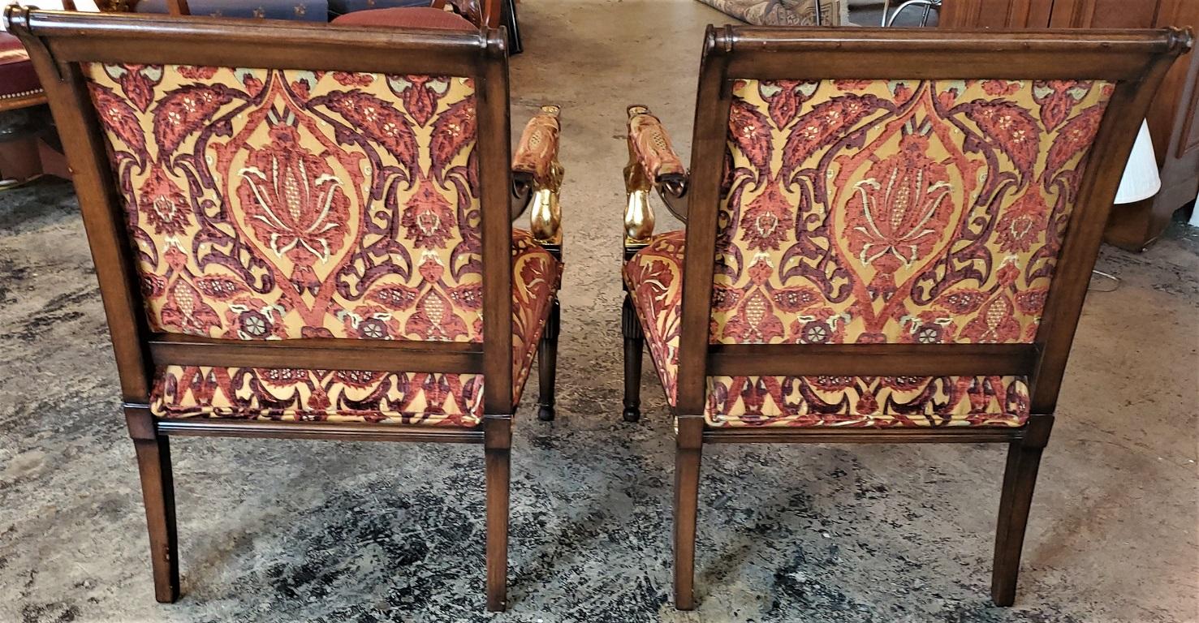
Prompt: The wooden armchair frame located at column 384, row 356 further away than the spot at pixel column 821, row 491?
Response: no

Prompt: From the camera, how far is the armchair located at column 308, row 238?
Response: 192.7 cm

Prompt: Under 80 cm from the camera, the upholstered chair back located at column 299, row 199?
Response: no

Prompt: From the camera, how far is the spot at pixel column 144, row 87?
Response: 181.5 cm

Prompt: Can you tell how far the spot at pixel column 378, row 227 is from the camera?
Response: 191.9 cm

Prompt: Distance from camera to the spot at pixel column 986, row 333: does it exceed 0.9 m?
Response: yes

